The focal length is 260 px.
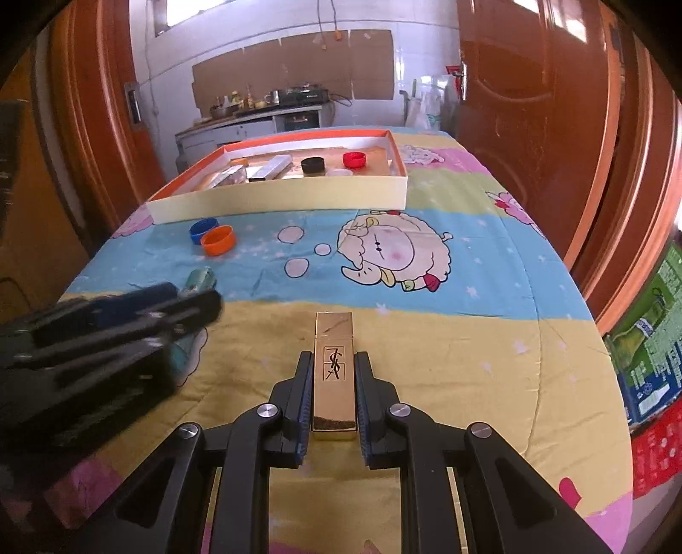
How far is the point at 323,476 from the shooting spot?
0.09 m

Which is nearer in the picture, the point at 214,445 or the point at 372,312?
the point at 214,445

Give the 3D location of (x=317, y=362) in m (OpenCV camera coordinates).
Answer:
(-0.008, 0.030, 0.109)

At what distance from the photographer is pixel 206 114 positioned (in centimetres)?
182.6

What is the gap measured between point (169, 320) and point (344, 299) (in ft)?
0.32

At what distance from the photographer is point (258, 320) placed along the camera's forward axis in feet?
0.49

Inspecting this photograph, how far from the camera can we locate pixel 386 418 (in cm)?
7.4

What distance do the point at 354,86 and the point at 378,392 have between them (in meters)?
2.29

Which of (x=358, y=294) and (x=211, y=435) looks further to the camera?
(x=358, y=294)

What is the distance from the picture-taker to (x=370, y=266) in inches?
6.93

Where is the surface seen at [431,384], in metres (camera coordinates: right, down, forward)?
(0.045, 0.044, 0.114)

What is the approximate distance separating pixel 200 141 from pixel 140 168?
1.74 meters

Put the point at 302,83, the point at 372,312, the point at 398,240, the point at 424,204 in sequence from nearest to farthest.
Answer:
1. the point at 372,312
2. the point at 398,240
3. the point at 424,204
4. the point at 302,83

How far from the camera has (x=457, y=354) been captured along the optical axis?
124mm

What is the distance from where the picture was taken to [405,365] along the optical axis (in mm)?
123

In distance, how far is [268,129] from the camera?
5.001ft

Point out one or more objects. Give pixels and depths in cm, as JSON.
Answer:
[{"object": "cartoon sheep cloth", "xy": [426, 350], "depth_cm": 12.8}, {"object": "gold rectangular case", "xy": [335, 371], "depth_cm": 10.6}]

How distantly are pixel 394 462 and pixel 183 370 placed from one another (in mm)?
120
